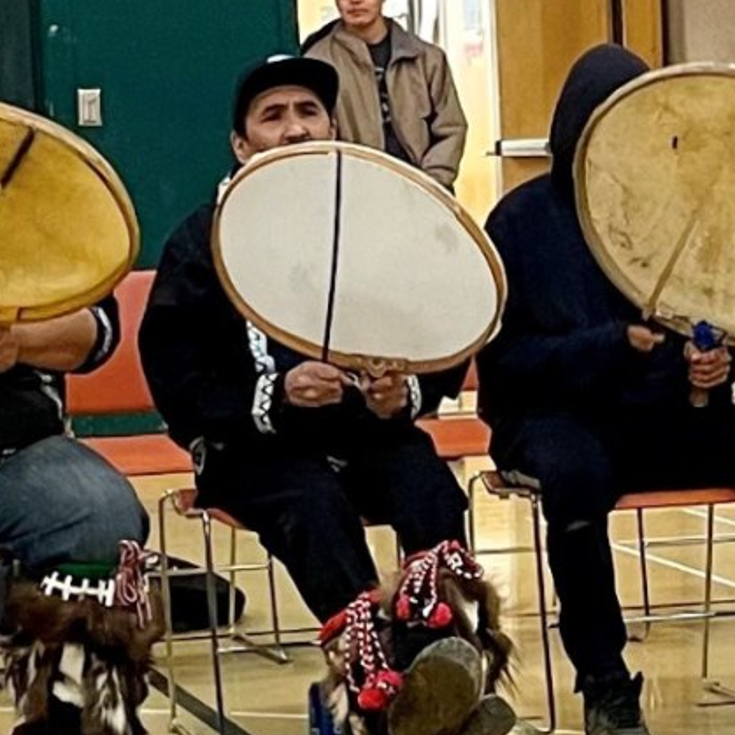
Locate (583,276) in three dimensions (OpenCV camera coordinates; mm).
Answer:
(333, -141, 4298)

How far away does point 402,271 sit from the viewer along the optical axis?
3921 millimetres

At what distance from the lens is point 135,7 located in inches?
324

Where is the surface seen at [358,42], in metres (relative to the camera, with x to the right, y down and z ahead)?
(-0.03, -0.94, 8.01)

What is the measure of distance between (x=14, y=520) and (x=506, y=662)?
2.40 feet

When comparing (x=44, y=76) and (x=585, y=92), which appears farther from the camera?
(x=44, y=76)

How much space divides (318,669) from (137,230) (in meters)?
1.57

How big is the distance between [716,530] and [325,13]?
7.50 m

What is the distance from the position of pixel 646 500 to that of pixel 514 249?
0.44m

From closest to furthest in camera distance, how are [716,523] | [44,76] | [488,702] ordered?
[488,702], [716,523], [44,76]

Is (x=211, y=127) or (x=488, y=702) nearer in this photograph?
(x=488, y=702)

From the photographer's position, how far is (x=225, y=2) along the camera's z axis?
27.2 ft

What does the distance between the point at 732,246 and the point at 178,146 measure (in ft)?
14.6

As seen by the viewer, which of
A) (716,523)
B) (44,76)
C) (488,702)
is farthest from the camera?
(44,76)

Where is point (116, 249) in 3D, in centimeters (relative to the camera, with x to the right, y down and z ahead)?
(-34, -16, 372)

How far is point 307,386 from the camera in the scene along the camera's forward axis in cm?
398

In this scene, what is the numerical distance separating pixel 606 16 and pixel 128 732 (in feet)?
19.7

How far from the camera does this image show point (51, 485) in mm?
3909

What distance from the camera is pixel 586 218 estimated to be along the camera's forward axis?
4008 mm

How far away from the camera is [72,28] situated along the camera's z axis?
8184mm

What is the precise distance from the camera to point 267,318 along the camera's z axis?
12.7ft

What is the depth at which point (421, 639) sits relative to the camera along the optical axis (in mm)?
3940

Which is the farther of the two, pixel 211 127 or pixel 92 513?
pixel 211 127
